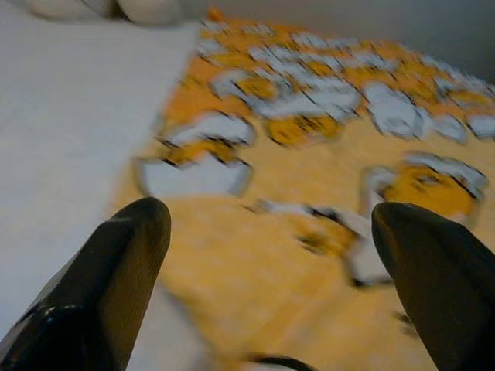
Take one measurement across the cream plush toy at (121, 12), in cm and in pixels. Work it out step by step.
True size ≈ 43.9 cm
Edge pixels: (32, 12), (182, 12)
Size in pixels = 182 - 32 = 150 px
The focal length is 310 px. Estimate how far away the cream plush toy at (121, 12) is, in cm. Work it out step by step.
Distance = focal length · true size / size in pixels = 310 · 43.9 / 150 = 90.7 cm
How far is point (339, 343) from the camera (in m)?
0.222
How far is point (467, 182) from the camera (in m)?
0.415
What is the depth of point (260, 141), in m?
0.445
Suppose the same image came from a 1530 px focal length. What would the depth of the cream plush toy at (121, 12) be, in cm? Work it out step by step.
Distance = focal length · true size / size in pixels = 1530 · 43.9 / 150 = 447.8 cm
